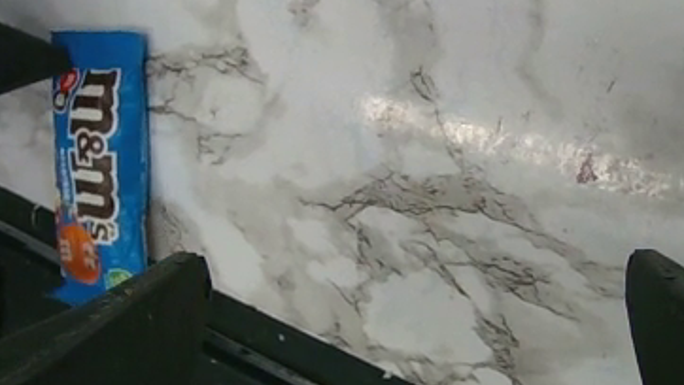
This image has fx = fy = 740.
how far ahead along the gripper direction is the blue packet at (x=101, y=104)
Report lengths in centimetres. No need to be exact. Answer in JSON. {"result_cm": 17}
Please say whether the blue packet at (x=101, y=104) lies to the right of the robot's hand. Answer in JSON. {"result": false}
